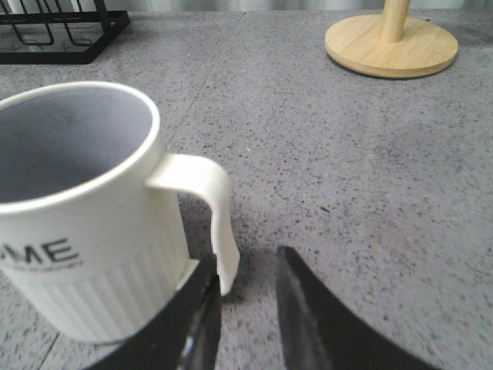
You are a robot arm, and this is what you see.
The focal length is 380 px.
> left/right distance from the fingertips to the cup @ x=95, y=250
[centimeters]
left 4.9 centimeters
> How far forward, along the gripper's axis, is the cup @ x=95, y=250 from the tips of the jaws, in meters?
about 0.006 meters
